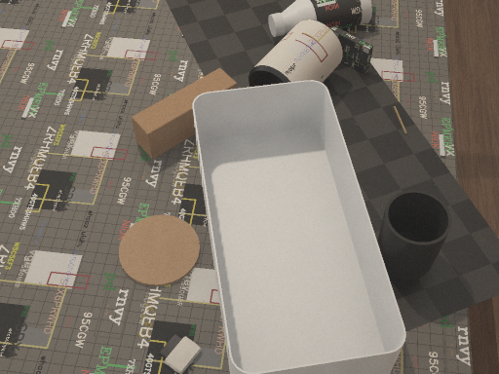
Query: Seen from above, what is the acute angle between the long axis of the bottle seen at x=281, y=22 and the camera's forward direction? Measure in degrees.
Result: 71
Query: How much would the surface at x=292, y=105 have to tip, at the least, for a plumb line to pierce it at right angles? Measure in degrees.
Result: 90
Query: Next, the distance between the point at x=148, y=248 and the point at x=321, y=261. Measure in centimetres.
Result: 18
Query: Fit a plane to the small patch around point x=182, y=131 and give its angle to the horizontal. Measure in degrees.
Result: 90
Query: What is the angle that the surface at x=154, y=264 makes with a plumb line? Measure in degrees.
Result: 90
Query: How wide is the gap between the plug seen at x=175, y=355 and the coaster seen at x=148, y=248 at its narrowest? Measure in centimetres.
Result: 6
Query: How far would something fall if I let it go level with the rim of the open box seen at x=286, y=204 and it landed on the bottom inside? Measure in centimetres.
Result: 8
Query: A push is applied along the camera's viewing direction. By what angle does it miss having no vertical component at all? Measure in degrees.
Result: 54
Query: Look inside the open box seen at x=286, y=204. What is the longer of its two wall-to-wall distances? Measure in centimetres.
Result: 32
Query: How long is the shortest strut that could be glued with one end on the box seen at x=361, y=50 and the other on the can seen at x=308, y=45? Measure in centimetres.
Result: 2
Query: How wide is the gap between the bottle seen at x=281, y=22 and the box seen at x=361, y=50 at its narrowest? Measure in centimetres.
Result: 2
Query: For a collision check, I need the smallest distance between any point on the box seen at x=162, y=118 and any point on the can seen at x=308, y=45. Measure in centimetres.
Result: 2
